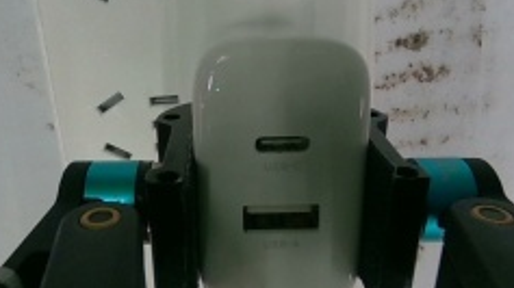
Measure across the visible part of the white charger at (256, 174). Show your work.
Actual span ~ 3.1 cm
Edge pixels: (198, 174), (363, 174)
Span in pixels = 363 - 198 = 165 px
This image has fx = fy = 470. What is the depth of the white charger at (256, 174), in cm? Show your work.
Distance = focal length * actual span / span in pixels = 470 * 3.1 / 165 = 8.8 cm
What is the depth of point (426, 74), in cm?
15.2
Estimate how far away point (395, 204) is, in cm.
8.1
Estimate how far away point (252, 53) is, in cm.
8.4
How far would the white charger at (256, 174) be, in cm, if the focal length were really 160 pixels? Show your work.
Distance = focal length * actual span / span in pixels = 160 * 3.1 / 165 = 3.0 cm
